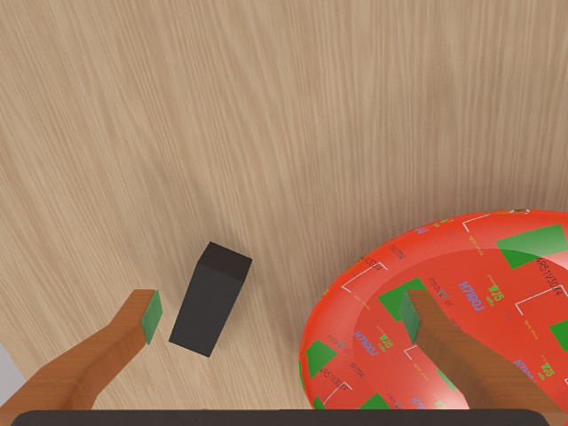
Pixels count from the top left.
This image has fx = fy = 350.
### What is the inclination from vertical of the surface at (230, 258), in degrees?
0

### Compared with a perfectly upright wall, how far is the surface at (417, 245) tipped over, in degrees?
63

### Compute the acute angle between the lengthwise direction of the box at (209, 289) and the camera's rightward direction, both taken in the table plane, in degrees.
67

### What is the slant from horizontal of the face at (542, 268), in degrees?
0

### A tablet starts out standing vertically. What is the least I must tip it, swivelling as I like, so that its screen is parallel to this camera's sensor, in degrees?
63

